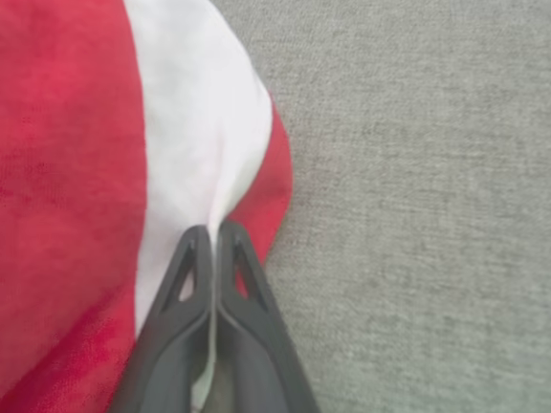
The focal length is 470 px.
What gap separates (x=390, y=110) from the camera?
139 millimetres

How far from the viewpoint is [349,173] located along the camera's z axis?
125 millimetres

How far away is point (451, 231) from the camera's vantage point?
0.361 ft

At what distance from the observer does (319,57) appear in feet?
0.533

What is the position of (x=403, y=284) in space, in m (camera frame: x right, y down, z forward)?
(0.026, 0.016, 0.103)

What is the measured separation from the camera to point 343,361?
0.095 metres

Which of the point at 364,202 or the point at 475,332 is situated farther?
the point at 364,202

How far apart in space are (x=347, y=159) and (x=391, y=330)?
4.8 centimetres

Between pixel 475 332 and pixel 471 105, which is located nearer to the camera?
pixel 475 332

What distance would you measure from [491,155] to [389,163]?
2.4 cm

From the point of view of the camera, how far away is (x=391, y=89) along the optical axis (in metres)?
0.146

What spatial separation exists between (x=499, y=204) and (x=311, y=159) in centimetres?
4.5

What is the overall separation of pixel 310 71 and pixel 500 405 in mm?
109

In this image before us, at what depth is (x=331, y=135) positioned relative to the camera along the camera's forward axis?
13.5 cm

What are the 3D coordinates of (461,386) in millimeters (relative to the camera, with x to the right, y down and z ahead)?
(33, 32, 90)

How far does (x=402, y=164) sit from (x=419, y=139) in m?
0.010

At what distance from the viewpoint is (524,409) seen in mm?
87

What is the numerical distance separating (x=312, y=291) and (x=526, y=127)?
71 millimetres

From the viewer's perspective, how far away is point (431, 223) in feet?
0.367

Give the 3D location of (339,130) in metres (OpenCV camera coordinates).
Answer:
(0.017, -0.021, 0.136)
